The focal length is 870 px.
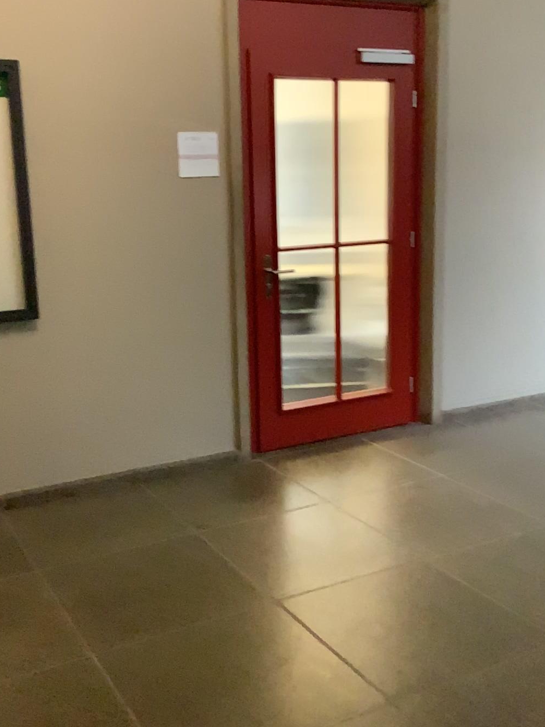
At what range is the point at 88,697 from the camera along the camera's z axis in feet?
8.44

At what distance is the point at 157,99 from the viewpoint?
13.3ft

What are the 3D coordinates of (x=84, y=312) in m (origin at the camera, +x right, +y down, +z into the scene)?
(-0.89, -0.24, 4.07)

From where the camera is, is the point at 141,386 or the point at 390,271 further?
the point at 390,271

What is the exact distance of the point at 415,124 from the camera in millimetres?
4850

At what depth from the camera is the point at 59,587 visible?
10.6 feet

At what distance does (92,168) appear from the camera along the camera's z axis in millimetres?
3963

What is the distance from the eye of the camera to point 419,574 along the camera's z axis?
10.8 feet

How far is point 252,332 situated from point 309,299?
0.44 m

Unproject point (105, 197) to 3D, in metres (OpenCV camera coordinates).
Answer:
(-0.78, -0.77, 4.02)

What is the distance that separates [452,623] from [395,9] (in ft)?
10.7

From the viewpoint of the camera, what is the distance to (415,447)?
4792 mm

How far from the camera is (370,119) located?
4741mm

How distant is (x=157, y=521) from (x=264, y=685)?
4.37 feet

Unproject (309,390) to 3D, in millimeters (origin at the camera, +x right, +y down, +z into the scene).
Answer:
(209, 151, 4924)

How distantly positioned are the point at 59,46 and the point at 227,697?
9.15ft

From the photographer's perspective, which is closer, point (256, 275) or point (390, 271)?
point (256, 275)

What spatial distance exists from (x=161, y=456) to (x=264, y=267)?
1.10m

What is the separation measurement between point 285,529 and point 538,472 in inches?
56.1

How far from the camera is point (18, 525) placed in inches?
150
